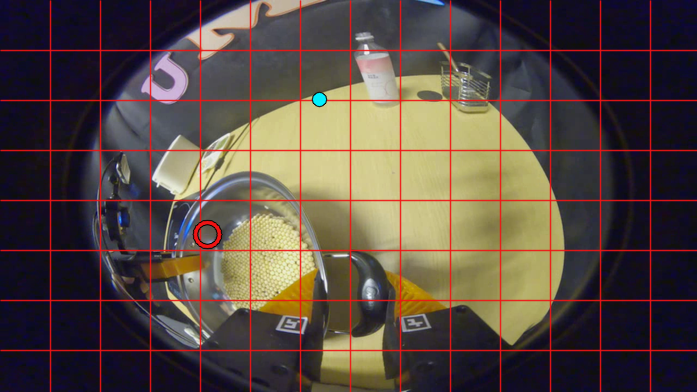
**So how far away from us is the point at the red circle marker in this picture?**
8.9 inches

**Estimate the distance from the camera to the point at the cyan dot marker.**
16.4 inches

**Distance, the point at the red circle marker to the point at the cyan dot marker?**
18.4 inches

